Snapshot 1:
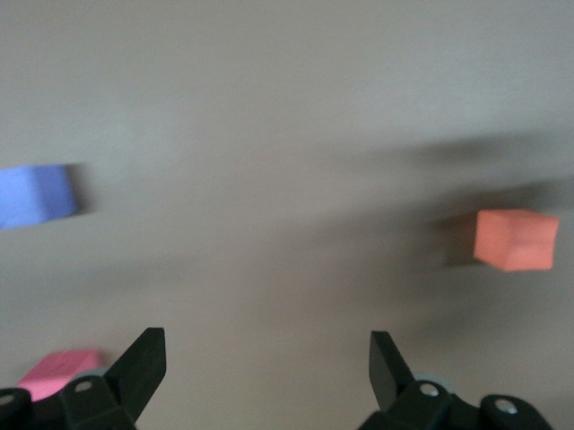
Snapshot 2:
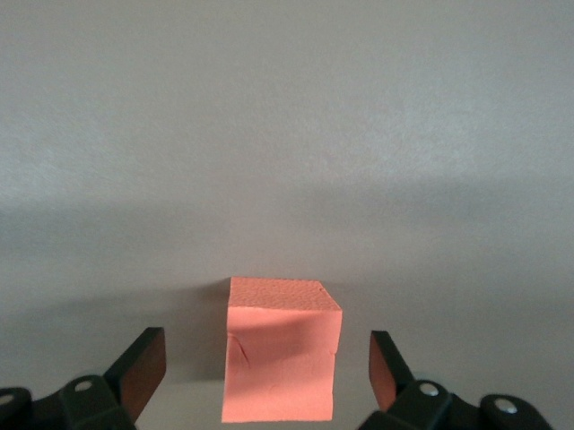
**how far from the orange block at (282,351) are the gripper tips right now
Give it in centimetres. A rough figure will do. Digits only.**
1

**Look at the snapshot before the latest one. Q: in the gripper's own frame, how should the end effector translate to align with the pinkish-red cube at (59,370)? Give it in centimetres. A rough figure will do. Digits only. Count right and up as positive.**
-27, -14

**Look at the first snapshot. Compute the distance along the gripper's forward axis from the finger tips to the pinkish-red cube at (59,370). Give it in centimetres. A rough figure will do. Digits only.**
24

